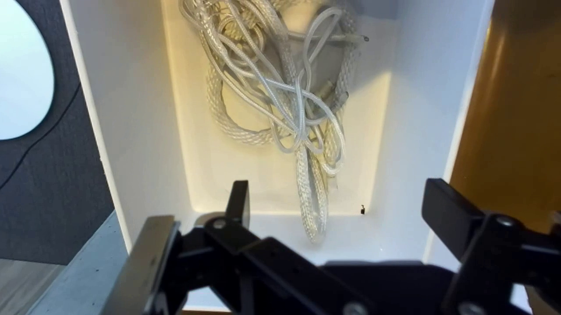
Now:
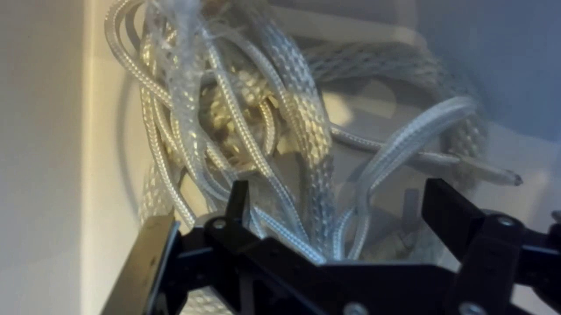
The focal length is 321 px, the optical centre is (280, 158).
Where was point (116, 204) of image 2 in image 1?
[194, 101]
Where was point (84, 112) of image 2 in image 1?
[169, 56]
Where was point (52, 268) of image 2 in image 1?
[172, 137]
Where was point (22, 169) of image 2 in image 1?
[156, 85]
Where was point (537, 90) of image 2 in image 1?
[385, 0]
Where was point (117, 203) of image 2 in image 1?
[194, 101]
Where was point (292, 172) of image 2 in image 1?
[277, 64]
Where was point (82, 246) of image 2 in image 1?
[180, 128]
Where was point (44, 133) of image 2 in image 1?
[159, 68]
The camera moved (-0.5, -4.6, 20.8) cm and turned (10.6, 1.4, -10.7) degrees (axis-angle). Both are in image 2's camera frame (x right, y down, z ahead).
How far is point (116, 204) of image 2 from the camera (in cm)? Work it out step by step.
In image 1: (194, 101)
Lens distortion: small
Without the rotation = (194, 101) rotated by (-10.6, -1.4, 10.7) degrees = (194, 145)
Shift in x = 194 - 116 = 78 px
Pixels from centre = 194 - 280 = -86 px
Depth = (focal length × move right - pixels from centre × move ahead) / shift = (321 × (-0.5) - (-86) × 20.8) / 78 = (-160.5 - (-1788.8)) / 78 = 1628.3 / 78 = 20.9 cm
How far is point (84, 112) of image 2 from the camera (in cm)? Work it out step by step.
In image 1: (169, 56)
Lens distortion: small
Without the rotation = (169, 56) rotated by (-10.6, -1.4, 10.7) degrees = (180, 99)
Shift in x = 180 - 84 = 96 px
Pixels from centre = 180 - 280 = -100 px
Depth = (focal length × move right - pixels from centre × move ahead) / shift = (321 × (-0.5) - (-100) × 20.8) / 96 = (-160.5 - (-2080)) / 96 = 1919.5 / 96 = 20.0 cm
